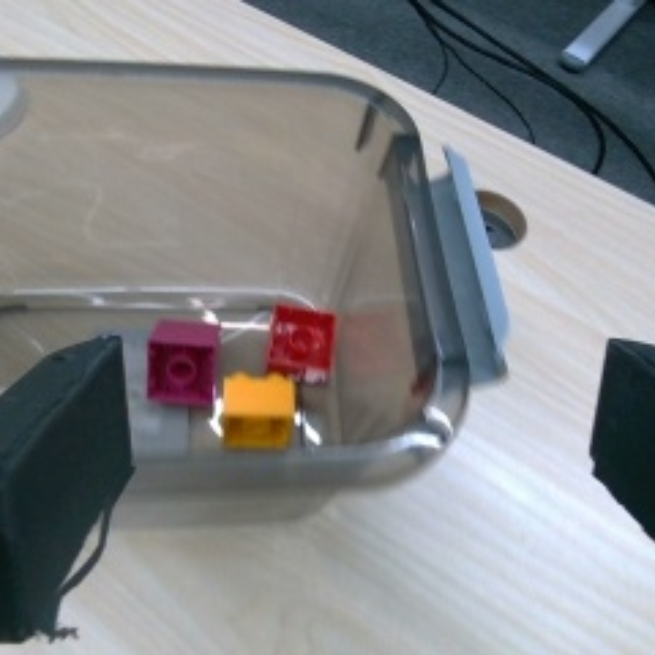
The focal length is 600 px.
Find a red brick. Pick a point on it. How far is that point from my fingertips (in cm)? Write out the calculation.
Where the fingertips would meet: pixel (354, 361), depth ≈ 11.2 cm
Red brick: pixel (301, 339), depth ≈ 30.1 cm
Forward = object depth − fingertip depth = 30.1 − 11.2 = 18.9 cm
Right of the fingertips ≈ -1.2 cm
Down from the fingertips ≈ 0.0 cm
Total distance = √(forward² + right² + down²) = √(18.9² + (-1.2)² + 0.0²) = 18.9 cm
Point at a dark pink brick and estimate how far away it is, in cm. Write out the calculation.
Position in the image: (184, 364)
Edge pixels: (180, 404), (185, 322)
Size in the image = √((185 − 180)² + (404 − 322)²) = 82 px
Real size ≈ 3.9 cm
Distance = focal length × real size ÷ size in the image = 600 × 3.9 ÷ 82 = 28.5 cm
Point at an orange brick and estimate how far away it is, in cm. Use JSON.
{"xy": [260, 410], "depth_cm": 26.0}
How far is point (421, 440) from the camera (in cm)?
15.9
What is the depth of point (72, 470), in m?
0.076
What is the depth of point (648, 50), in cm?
163.1
